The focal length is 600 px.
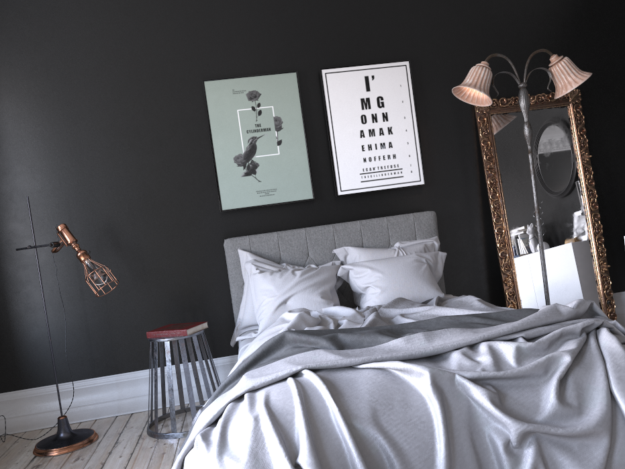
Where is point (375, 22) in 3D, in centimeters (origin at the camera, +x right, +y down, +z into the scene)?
(54, -180, 510)

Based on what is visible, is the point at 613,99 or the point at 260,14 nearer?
the point at 260,14

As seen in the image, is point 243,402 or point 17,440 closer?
point 243,402

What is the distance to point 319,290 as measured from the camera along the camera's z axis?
14.1ft

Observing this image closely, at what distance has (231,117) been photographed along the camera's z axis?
193 inches

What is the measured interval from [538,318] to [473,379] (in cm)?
58

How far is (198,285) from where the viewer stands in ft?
16.1

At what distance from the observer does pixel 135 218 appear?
4847 mm

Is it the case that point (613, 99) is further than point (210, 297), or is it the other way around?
point (613, 99)

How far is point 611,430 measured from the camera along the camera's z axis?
2.31 m

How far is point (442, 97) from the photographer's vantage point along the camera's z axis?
17.0 feet

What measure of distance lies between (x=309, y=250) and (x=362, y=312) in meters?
1.20

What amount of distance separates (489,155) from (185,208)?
2.62 metres

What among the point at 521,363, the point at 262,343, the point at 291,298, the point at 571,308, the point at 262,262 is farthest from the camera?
the point at 262,262

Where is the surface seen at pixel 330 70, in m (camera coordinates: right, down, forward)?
(0.15, -1.36, 5.00)

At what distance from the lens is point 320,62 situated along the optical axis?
504cm

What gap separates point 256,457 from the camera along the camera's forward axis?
2.24 m

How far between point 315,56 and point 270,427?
11.6 ft

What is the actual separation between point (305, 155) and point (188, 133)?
0.97 meters

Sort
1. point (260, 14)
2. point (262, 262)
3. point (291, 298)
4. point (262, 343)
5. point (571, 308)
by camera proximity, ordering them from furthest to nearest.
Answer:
1. point (260, 14)
2. point (262, 262)
3. point (291, 298)
4. point (262, 343)
5. point (571, 308)

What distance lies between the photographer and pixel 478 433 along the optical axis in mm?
2339

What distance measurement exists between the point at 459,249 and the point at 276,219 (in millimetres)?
1626

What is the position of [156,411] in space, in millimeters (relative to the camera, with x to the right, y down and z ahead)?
(-1090, 1233, 4134)
